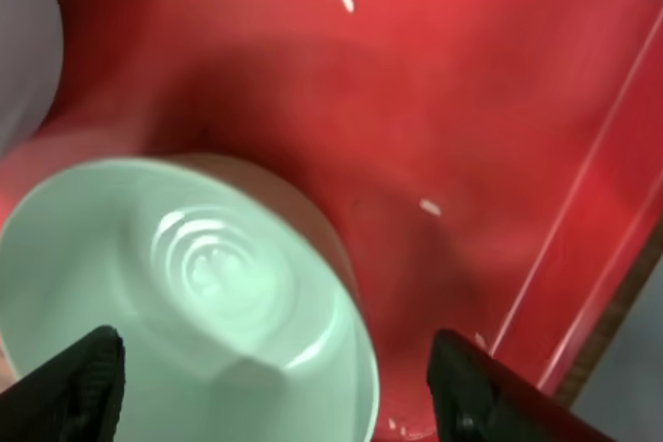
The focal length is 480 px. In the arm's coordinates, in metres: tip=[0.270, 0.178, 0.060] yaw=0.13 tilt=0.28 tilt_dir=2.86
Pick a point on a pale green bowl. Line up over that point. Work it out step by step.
Pale green bowl: pixel (192, 278)
Where the gripper would land: (324, 228)
Error right in the picture ≈ -0.048 m
Error up in the picture ≈ -0.030 m
Picture right, in the arm's axes = (cos(yaw), sin(yaw)) = (cos(0.13), sin(0.13)) = (0.992, 0.130)
Picture up, in the arm's axes = (-sin(yaw), cos(yaw)) = (-0.130, 0.992)
Move = error right × picture right + error up × picture up = -0.048 × (0.992, 0.130) + (-0.030) × (-0.130, 0.992) = (-0.044, -0.036) m
Goal = tip + move = (0.270, 0.178) + (-0.044, -0.036) = (0.226, 0.142) m
Length of the move = √((-0.044)² + (-0.036)²) = 0.057 m
Lined up already (within 0.02 m)? 0.057 ≥ 0.02, so no
